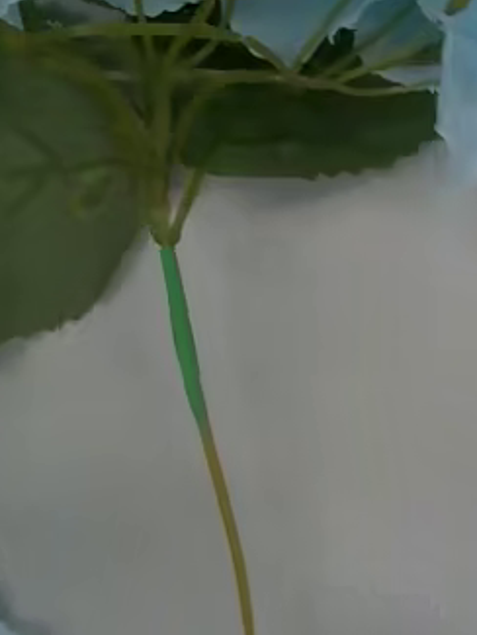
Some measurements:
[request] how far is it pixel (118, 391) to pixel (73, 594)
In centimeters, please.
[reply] 6.5 cm
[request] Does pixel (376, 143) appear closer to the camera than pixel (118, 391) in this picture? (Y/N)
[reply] Y
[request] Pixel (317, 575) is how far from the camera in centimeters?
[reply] 21.2 cm
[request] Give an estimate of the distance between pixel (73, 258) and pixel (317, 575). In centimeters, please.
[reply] 10.7 cm
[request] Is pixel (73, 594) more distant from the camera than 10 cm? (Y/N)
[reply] Y
